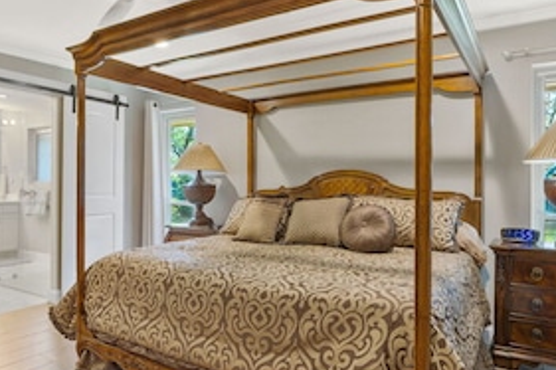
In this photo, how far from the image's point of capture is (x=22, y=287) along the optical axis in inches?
198

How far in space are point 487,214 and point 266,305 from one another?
2.34 m

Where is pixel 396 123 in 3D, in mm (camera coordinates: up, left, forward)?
(494, -884, 4134)

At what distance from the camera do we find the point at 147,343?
2.48 metres

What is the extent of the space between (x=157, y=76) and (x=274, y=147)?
5.27 ft

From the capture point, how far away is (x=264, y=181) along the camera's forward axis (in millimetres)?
4622

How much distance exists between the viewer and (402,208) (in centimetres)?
362

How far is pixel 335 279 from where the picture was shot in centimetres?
238

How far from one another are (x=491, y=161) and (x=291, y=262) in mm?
1906

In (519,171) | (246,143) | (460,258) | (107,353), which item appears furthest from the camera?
(246,143)

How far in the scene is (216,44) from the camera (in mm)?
4265

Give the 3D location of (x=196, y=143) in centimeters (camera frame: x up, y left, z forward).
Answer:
(41, 86, 469)

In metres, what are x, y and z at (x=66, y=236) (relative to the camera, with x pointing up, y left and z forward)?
(-0.53, 2.19, 4.54)

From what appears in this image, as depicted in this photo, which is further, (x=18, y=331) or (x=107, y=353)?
(x=18, y=331)

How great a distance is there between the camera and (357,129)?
4.28 metres

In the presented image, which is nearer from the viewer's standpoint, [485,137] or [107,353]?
[107,353]

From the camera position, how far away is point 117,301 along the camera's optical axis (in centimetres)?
262

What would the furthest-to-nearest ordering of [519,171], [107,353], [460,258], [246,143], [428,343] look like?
[246,143], [519,171], [460,258], [107,353], [428,343]

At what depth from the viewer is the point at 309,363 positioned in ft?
6.75

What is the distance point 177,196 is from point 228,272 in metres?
3.09

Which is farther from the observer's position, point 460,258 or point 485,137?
point 485,137

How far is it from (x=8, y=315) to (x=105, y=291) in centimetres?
199

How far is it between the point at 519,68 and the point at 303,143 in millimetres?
1671
